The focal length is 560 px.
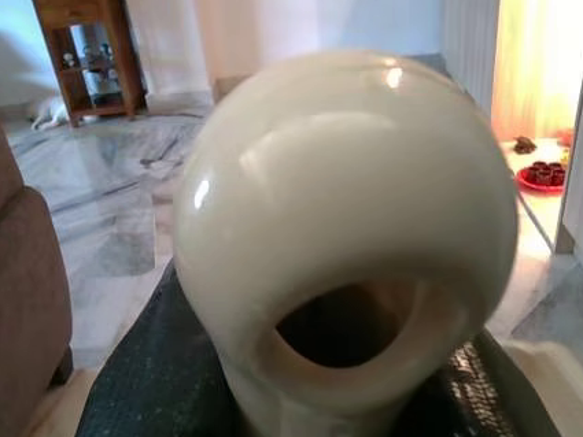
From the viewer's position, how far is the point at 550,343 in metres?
1.139

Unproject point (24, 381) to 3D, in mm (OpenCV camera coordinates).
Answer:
(-454, 277, 918)

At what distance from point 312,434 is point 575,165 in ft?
4.412

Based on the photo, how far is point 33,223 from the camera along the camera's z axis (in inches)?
37.35

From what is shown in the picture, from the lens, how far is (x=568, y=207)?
4.249 ft

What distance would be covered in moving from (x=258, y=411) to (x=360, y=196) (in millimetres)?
26

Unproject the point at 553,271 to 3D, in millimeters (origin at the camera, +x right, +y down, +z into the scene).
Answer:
(597, 123, 1319)

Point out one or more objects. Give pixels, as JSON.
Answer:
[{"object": "broom handle", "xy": [347, 293]}]

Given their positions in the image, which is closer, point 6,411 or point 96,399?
point 96,399

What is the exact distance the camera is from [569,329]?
1162 mm

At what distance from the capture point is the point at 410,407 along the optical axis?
0.215ft

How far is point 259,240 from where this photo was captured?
0.055 m

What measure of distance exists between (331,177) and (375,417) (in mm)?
27

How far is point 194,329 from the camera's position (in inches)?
2.55

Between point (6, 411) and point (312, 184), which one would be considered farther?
point (6, 411)

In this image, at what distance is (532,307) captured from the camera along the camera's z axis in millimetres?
1226
